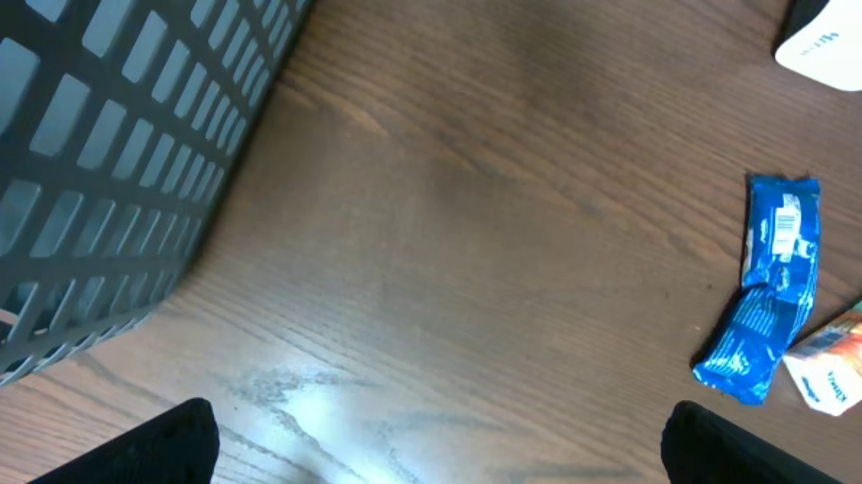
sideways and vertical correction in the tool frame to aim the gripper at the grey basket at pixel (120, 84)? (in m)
left: 0.119 metres, up: 0.055 metres
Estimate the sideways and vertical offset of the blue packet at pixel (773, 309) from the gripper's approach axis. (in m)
right: 0.268 metres, down: 0.126 metres
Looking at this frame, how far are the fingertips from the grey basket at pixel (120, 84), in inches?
6.9 inches
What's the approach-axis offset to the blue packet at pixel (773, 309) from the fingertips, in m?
0.245 metres
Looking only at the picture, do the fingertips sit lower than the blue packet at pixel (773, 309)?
yes
